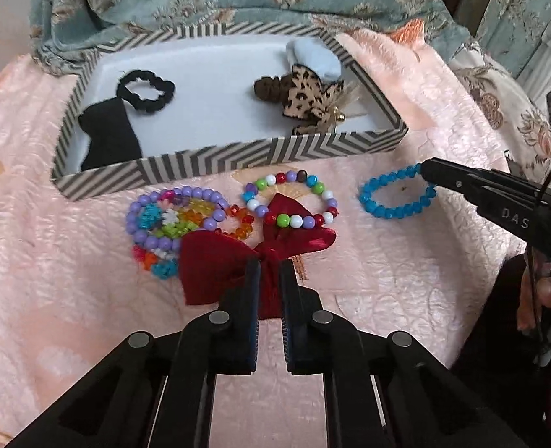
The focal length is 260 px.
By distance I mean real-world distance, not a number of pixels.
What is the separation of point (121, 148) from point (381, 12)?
55.7 cm

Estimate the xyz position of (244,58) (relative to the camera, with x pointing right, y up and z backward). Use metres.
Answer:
(-0.040, 0.213, -0.284)

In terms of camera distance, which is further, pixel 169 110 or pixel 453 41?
pixel 453 41

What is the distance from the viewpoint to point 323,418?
0.142 metres

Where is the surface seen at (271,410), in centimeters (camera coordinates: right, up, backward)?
(-0.2, -12.5, -14.1)

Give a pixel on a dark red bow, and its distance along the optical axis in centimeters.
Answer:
(212, 266), 15.0 centimeters

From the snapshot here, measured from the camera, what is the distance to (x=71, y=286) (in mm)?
146

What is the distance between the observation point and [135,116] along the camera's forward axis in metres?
0.219

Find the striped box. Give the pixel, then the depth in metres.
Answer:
(228, 162), 0.197 metres

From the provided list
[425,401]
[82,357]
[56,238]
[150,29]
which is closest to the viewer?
[425,401]

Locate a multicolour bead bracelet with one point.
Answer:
[291, 201]

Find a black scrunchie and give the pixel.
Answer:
[144, 92]

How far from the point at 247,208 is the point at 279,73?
0.634 feet

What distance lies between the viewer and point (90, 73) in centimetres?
21.3

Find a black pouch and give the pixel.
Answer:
(111, 138)

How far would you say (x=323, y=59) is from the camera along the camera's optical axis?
252 millimetres

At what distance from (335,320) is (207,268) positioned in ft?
0.306

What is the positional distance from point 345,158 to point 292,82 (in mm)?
90

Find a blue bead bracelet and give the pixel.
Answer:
[396, 192]

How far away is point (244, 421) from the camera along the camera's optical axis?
135 mm

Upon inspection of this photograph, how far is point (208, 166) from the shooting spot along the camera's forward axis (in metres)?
0.195

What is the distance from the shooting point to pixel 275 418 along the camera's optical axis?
0.455ft

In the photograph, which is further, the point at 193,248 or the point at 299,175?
the point at 299,175
